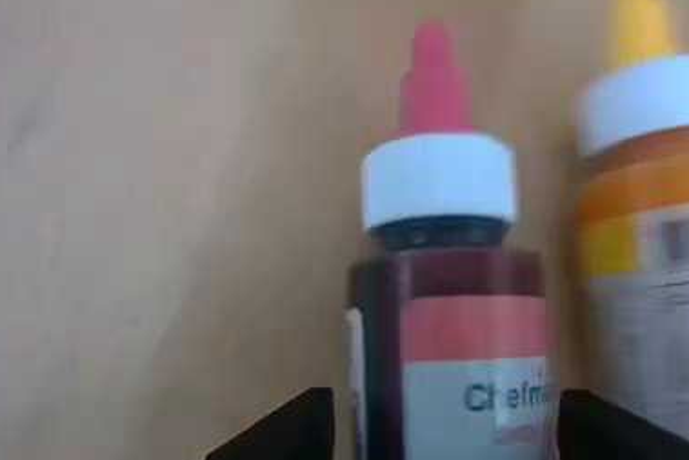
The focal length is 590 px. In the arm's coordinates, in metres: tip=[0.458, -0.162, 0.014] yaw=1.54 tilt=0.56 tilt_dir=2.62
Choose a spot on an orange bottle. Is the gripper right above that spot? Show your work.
Orange bottle: pixel (673, 268)
Where the gripper would land: (444, 415)
Gap right in the picture: about 0.039 m
Gap up in the picture: about 0.026 m
Picture right, in the arm's axes = (cos(yaw), sin(yaw)) = (cos(1.54), sin(1.54)) = (0.031, 1.000)
Picture up, in the arm's axes = (-sin(yaw), cos(yaw)) = (-1.000, 0.031)
Move = gap right * picture right + gap up * picture up = 0.039 * (0.031, 1.000) + 0.026 * (-1.000, 0.031) = (-0.025, 0.040) m
New position = tip + move = (0.458, -0.162) + (-0.025, 0.040) = (0.433, -0.122) m
Length of the move = sqrt((-0.025)^2 + 0.040^2) = 0.047 m
Lined up (within 0.02 m)? 0.047 >= 0.02, so no
